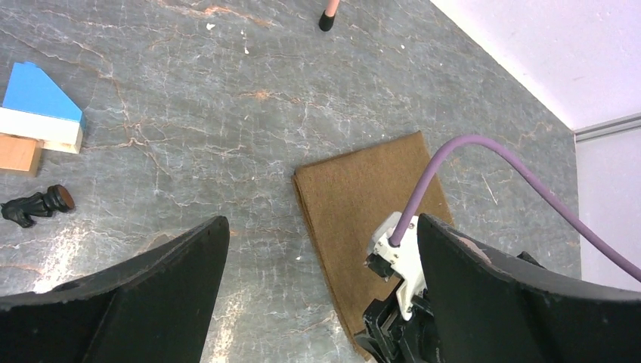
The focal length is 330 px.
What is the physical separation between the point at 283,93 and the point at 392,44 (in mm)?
240

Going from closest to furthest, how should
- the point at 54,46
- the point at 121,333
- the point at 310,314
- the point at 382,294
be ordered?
the point at 121,333 < the point at 54,46 < the point at 310,314 < the point at 382,294

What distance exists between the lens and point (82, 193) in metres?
0.28

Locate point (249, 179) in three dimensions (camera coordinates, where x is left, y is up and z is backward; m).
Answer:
(0.086, 0.003, -0.369)

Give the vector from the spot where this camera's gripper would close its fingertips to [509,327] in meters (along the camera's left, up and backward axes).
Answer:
(-0.045, -0.015, 0.074)

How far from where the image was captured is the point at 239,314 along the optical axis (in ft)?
1.10

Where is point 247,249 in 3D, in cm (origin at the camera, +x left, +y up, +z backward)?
(8.5, -7.2, -35.4)

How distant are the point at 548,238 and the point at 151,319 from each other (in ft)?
2.69

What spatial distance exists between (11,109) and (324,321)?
0.35 meters

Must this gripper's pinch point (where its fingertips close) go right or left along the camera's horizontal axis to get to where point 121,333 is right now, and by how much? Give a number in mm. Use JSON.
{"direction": "left", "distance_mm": 43}

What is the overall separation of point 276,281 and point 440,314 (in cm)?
27.0

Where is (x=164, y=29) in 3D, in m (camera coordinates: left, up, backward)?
(0.173, 0.164, -0.348)

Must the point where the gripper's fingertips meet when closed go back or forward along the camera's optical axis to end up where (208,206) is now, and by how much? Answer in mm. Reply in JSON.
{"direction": "forward", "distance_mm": 190}

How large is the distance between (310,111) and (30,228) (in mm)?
305

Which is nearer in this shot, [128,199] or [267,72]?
[128,199]

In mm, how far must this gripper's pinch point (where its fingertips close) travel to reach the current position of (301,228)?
248

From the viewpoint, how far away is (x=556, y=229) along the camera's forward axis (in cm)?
73.3

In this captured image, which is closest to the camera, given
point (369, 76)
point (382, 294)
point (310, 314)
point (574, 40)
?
point (310, 314)

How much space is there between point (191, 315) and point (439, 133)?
535 millimetres

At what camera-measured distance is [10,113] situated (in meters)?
0.24

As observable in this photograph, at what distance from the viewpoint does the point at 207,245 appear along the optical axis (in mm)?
121

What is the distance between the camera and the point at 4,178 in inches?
10.23

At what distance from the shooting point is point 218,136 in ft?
1.18

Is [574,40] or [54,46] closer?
[54,46]

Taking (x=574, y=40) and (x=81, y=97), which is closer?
(x=81, y=97)

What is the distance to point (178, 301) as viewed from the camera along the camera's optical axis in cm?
9.8

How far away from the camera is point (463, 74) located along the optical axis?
25.28 inches
